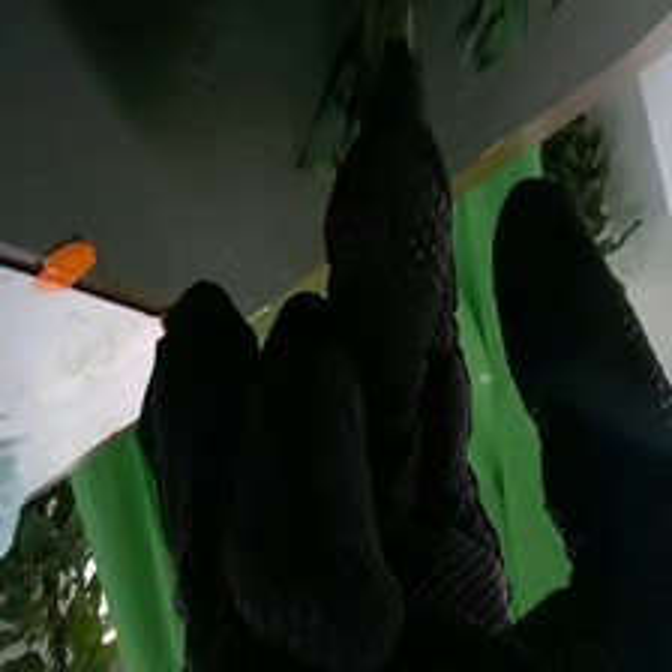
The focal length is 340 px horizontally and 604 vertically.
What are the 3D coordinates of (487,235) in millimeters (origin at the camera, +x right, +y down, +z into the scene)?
(584, -218, 1332)

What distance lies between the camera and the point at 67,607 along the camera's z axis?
2.382m

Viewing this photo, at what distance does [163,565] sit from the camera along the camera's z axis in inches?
54.48

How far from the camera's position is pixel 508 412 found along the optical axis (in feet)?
4.287

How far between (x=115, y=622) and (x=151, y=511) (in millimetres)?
245

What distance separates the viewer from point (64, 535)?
2.345 m

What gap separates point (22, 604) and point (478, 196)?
3.028m

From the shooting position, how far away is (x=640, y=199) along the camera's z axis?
96.82 inches

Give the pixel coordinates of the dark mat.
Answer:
[196,196]

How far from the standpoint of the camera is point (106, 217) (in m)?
0.111

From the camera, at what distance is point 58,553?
2322 mm

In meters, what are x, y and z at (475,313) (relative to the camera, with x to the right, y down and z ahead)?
(0.540, -0.045, 1.342)

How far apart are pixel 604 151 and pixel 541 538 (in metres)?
2.151

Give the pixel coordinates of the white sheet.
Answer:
(76,361)

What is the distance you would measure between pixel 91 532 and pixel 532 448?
1.672m

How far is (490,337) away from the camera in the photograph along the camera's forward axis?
4.373ft
